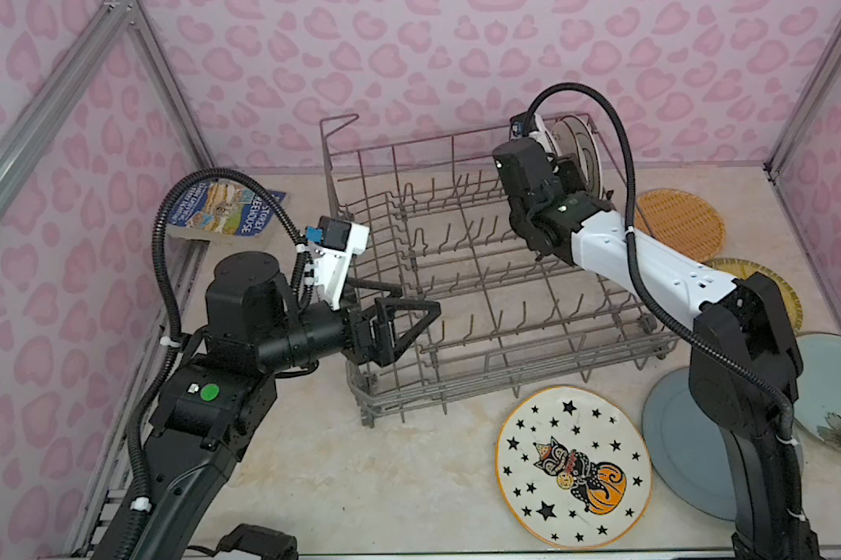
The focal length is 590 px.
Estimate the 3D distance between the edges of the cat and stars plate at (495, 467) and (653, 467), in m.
0.22
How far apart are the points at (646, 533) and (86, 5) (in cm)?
110.0
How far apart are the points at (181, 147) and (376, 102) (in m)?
0.40
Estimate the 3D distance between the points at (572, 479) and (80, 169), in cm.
84.2
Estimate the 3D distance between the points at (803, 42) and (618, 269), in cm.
70.1
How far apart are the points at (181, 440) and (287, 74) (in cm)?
76.0
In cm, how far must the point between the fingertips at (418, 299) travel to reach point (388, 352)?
10.1
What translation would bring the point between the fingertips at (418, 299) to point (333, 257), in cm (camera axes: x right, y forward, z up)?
-8.2, -6.5, 5.1
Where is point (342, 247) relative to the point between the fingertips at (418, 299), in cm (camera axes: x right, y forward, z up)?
-7.2, -6.9, 6.2
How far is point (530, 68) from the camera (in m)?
1.09
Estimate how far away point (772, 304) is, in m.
0.55
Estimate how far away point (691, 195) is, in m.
1.16
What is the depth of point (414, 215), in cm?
109.8
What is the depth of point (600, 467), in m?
0.84
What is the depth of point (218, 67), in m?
1.07
